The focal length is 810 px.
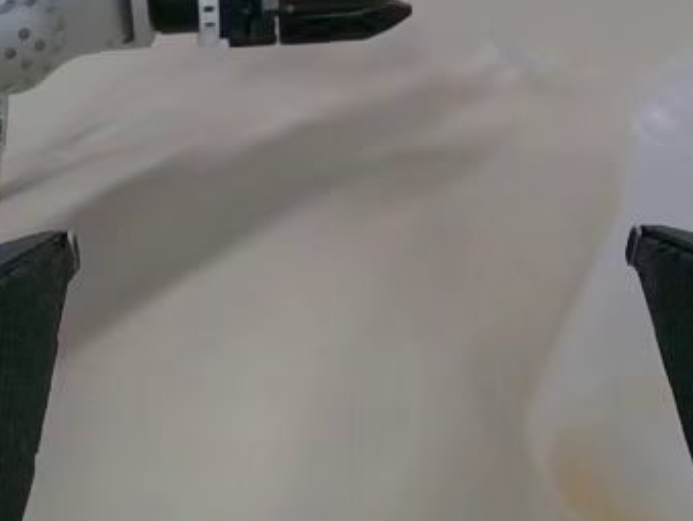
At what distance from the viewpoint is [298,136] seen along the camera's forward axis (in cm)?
46.9

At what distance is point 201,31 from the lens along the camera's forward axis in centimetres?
43.9

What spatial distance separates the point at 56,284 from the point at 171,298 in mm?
267

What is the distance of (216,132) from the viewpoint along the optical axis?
1.598 feet

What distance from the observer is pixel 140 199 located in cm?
43.3

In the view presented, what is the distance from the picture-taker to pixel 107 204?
433 millimetres

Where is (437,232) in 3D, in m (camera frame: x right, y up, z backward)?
(0.042, 0.013, -0.378)

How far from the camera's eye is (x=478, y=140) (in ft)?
1.45

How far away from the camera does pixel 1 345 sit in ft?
0.25

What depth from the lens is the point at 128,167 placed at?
467mm

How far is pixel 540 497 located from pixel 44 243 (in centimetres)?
19.8

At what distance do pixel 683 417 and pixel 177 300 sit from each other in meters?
0.29

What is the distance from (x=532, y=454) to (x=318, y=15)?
0.28 m

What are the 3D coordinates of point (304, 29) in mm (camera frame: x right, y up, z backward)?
(-24, 131, -451)

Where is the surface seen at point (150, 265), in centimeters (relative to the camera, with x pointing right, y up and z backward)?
(-9.3, -0.2, -38.4)

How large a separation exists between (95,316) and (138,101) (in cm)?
22.9

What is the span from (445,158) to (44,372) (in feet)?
1.17

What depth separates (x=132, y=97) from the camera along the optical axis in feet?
1.80
